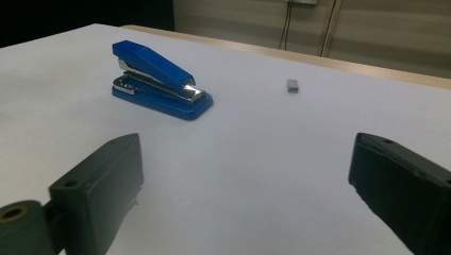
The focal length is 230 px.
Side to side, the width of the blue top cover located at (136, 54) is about twenty-seven millimetres.
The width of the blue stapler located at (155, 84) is fifty-eight millimetres.
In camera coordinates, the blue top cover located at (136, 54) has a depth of two hundred sixty-four millimetres.
